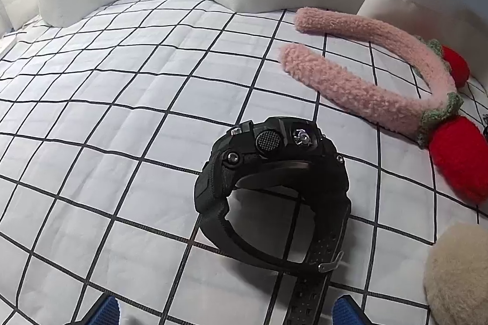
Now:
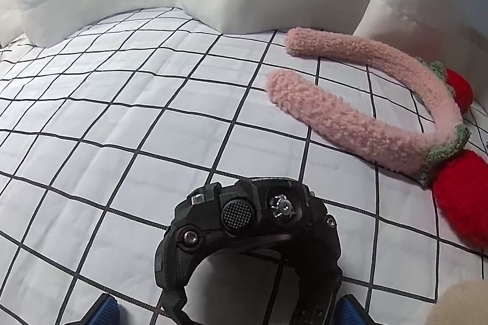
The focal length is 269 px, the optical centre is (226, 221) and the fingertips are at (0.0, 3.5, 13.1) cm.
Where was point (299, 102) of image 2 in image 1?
[309, 70]
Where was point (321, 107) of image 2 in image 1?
[328, 74]
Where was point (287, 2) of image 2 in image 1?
out of view
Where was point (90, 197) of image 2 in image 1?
[126, 150]
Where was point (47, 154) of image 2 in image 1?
[79, 118]
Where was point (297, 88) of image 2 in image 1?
[307, 59]
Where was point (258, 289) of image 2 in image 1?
[279, 223]
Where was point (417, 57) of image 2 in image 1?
[415, 35]
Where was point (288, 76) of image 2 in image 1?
[299, 48]
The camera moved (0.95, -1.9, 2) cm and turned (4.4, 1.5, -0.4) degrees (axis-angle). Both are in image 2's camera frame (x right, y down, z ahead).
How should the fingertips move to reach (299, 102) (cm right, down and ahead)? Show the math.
Same point in image 1: (309, 70)
Lens distortion: too large to triangulate
Depth ≈ 14.4 cm
Right of the camera ≈ 4.3 cm
Down from the camera ≈ -7.1 cm
From the fingertips = (right, down, depth) − fingertips = (4.3, -7.1, 14.4) − (0.0, 3.5, 13.1) = (4.3, -10.6, 1.3) cm
Would closing now pinch that exact spot? no
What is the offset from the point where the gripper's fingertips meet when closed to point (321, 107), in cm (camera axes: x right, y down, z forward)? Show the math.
Same point in image 1: (328, 74)
Lens distortion: too large to triangulate
Depth ≈ 13.8 cm
Right of the camera ≈ 5.4 cm
Down from the camera ≈ -6.6 cm
From the fingertips = (right, down, depth) − fingertips = (5.4, -6.6, 13.8) − (0.0, 3.5, 13.1) = (5.4, -10.1, 0.7) cm
Would closing now pinch that exact spot? no
